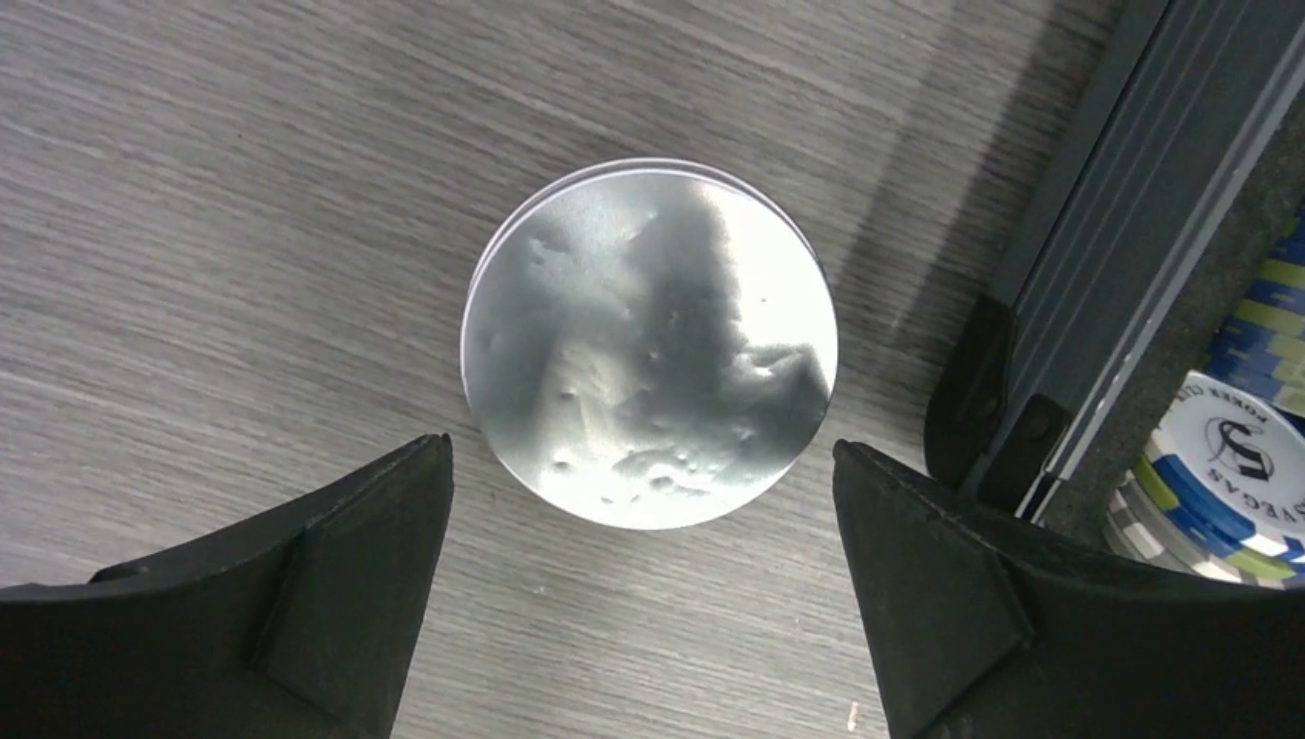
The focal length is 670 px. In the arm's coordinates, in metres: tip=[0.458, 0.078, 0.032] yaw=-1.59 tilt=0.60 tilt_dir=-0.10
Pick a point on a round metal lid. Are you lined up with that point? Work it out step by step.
Round metal lid: at (650, 331)
Going straight down, the gripper lands at: (640, 448)
Offset right in the picture ≈ 0.002 m
Offset up in the picture ≈ 0.028 m
Picture right, in the arm's axes = (cos(yaw), sin(yaw)) = (cos(-1.59), sin(-1.59)) = (-0.019, -1.000)
Picture up, in the arm's axes = (-sin(yaw), cos(yaw)) = (1.000, -0.019)
Move = offset right × picture right + offset up × picture up = 0.002 × (-0.019, -1.000) + 0.028 × (1.000, -0.019) = (0.028, -0.003) m
Goal = tip + move = (0.458, 0.078) + (0.028, -0.003) = (0.486, 0.075) m
Length of the move = √(0.028² + (-0.003)²) = 0.028 m
Lined up (within 0.02 m)? 0.028 ≥ 0.02, so no
